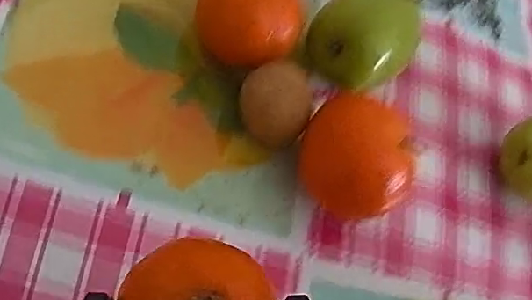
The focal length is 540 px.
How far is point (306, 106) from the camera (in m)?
0.171
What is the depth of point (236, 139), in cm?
18.5
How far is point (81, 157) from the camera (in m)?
0.170
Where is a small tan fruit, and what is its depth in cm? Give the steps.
Position in the image: (276, 96)
Edge pixels: (275, 62), (275, 148)
Apparent size = 148 - 62 = 86 px
Actual size ≈ 2.8 cm
Distance = focal length · actual size / apparent size = 540 · 2.8 / 86 = 17.6 cm
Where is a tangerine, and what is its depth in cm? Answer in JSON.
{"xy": [192, 286], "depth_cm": 10.7}
